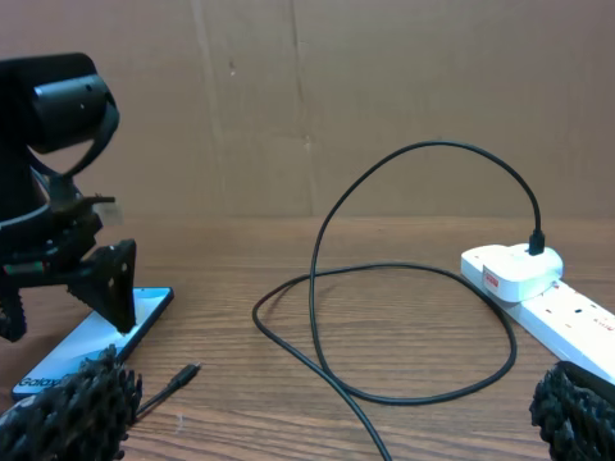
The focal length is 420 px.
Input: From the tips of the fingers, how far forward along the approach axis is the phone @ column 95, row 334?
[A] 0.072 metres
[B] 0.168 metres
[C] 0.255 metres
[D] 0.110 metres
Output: [C]
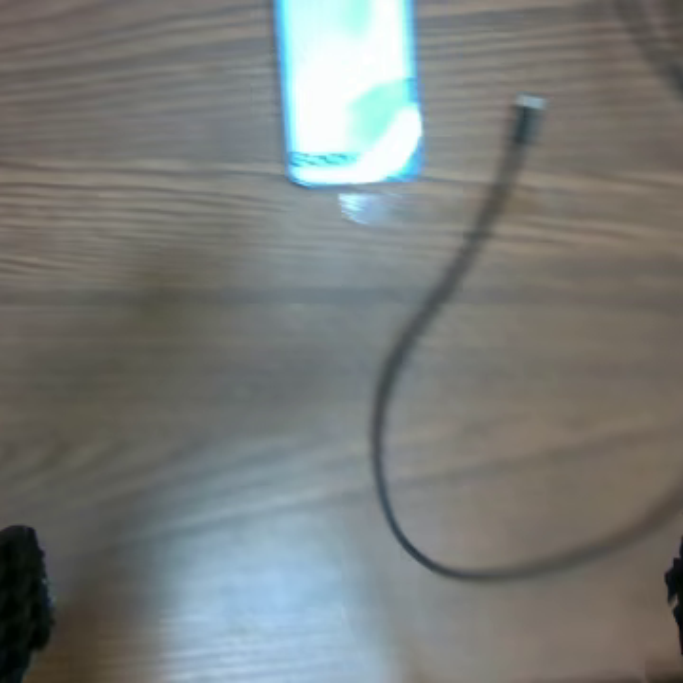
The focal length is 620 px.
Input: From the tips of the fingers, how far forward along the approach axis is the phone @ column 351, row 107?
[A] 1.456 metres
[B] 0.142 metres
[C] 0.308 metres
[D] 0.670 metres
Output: [C]
